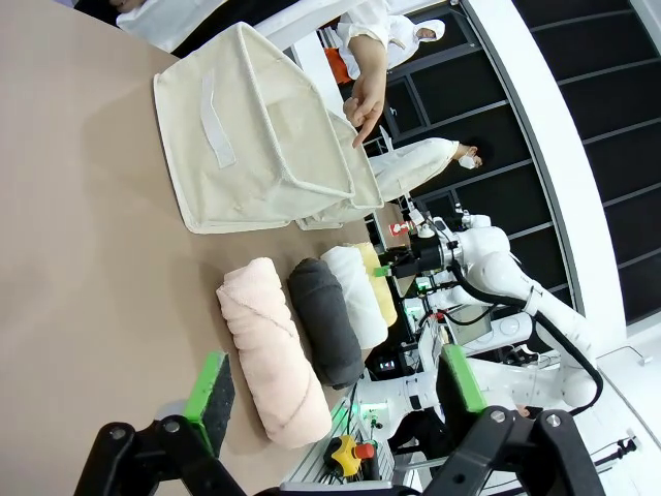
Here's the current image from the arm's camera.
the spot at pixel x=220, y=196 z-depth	15.2 in
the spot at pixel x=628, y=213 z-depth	136.2 in
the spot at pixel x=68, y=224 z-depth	9.9 in
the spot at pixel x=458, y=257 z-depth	33.1 in
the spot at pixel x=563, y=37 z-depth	136.2 in
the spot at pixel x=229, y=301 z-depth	15.0 in
